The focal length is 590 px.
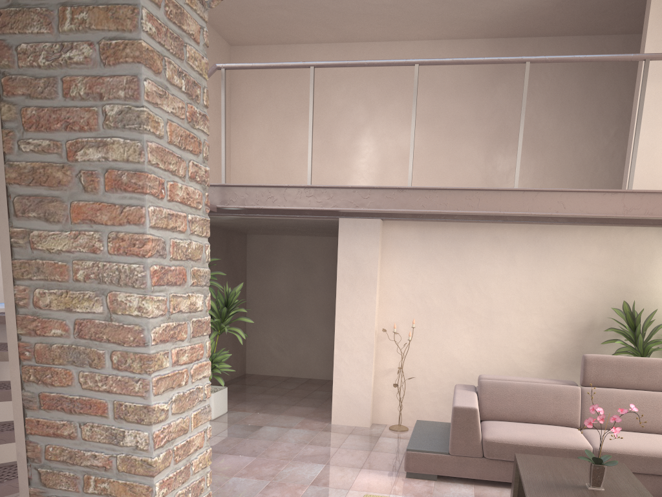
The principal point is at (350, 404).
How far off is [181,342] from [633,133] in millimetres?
5086

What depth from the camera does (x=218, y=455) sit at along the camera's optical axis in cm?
481

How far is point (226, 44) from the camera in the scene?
7.26 m

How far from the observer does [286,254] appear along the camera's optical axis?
8365 millimetres

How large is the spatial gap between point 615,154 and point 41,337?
7.01 metres

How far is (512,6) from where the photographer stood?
6.01 metres

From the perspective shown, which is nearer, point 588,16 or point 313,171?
point 588,16

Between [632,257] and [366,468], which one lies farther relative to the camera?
[632,257]

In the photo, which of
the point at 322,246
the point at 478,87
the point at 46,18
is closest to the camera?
the point at 46,18

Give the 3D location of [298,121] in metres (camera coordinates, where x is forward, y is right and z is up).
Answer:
(7.41, -0.66, 3.58)

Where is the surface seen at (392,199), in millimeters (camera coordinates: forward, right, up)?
(4955, 354, 1737)

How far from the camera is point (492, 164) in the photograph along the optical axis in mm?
7071

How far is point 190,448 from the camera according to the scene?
1.91m

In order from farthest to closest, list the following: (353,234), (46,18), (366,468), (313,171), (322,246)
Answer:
(322,246)
(313,171)
(353,234)
(366,468)
(46,18)

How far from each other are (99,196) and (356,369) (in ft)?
14.3

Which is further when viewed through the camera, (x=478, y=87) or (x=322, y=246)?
(x=322, y=246)

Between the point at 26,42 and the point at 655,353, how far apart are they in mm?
5407

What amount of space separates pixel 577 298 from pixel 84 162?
4867mm

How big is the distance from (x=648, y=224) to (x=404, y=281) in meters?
2.22

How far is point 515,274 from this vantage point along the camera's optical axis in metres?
5.55

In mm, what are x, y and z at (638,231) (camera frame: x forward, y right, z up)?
(5280, 2591, 1565)

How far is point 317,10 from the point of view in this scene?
6281mm

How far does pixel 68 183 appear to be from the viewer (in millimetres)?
1570
